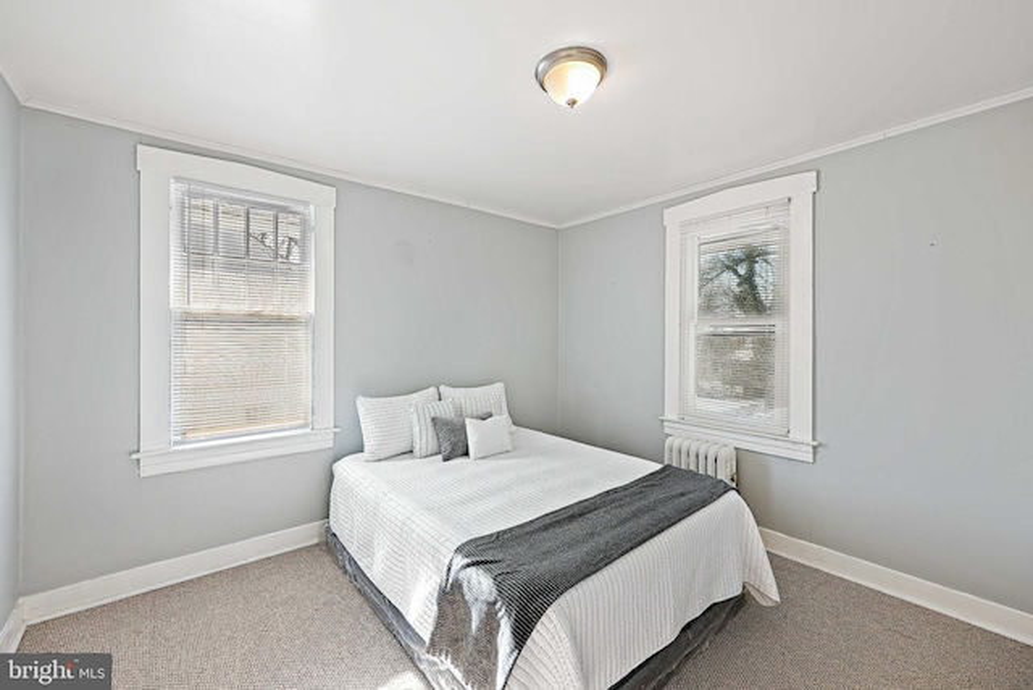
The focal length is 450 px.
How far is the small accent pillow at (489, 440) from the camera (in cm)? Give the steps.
Edges: (466, 438), (511, 434)
Physical span: about 29.7 cm
Apparent span = sqrt((511 - 466)^2 + (438 - 434)^2) = 45 px
Distance = focal length * physical span / apparent span = 450 * 29.7 / 45 = 297.0 cm
